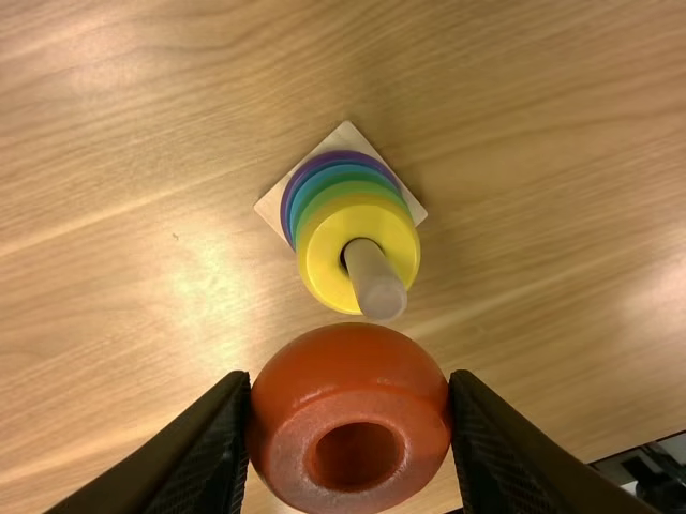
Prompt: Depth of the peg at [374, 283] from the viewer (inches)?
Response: 5

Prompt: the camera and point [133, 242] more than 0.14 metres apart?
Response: yes

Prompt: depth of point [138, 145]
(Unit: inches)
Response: 11

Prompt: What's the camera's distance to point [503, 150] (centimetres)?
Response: 30

